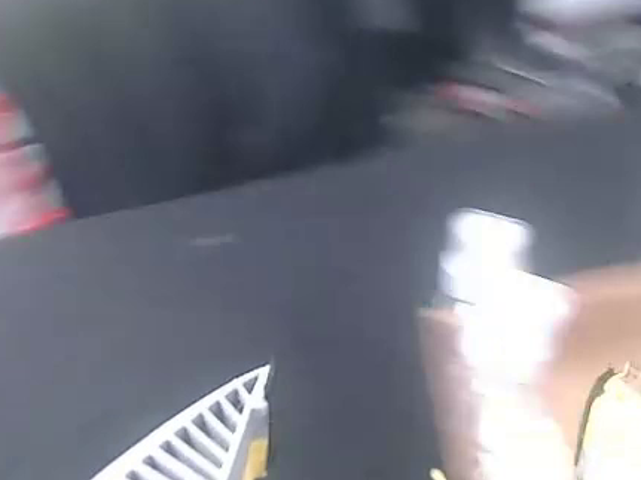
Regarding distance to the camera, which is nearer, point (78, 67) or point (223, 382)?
point (223, 382)

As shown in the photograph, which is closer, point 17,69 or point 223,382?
point 223,382

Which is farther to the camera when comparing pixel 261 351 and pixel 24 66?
pixel 24 66

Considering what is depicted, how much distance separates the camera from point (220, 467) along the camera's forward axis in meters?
0.10

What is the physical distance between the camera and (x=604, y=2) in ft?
5.63

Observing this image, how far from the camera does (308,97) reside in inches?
29.32

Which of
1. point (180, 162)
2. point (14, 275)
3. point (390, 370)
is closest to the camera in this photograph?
point (390, 370)

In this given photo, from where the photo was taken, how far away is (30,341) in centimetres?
52.5

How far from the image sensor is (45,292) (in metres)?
0.56

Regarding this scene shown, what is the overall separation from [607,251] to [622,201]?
0.05 metres

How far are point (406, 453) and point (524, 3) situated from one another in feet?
5.29

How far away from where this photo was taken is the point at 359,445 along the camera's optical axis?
39.0cm

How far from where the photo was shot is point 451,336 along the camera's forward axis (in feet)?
1.39

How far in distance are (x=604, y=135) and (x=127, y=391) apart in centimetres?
39.4

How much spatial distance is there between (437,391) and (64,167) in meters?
0.57

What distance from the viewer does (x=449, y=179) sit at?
520mm

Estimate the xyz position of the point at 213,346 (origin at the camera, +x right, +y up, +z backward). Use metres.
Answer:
(-0.074, -0.075, -0.471)

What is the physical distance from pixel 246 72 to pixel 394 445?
46.0 centimetres

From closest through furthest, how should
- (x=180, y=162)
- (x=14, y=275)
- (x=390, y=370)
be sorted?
1. (x=390, y=370)
2. (x=14, y=275)
3. (x=180, y=162)

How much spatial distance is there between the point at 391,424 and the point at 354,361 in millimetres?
52

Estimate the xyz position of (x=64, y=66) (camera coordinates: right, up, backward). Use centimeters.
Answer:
(-26.0, 17.7, -70.7)

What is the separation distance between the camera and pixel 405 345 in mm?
428

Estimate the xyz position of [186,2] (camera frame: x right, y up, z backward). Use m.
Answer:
(-0.128, 0.229, -0.665)
